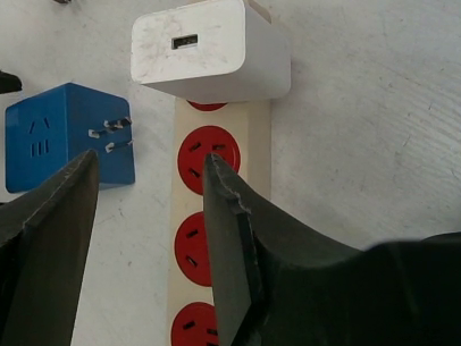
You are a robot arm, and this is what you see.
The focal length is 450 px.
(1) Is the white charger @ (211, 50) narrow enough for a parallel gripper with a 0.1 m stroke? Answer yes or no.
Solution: yes
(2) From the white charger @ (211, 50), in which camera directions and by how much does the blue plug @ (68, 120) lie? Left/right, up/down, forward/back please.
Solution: 0.075 m to the left, then 0.029 m down, then 0.086 m forward
